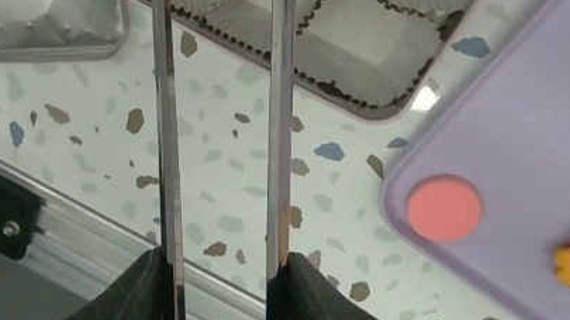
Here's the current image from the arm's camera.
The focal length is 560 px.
**Question:** To look directly at the tray at (567, 107), should a person facing the camera head-on turn left or right? Format: JSON
**Answer:** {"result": "left"}

**Question:** Suppose the pink cookie at (442, 203) was the goal and the gripper had been traveling to the left as the camera sees it. Has it overshot or stopped short? Format: JSON
**Answer:** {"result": "overshot"}

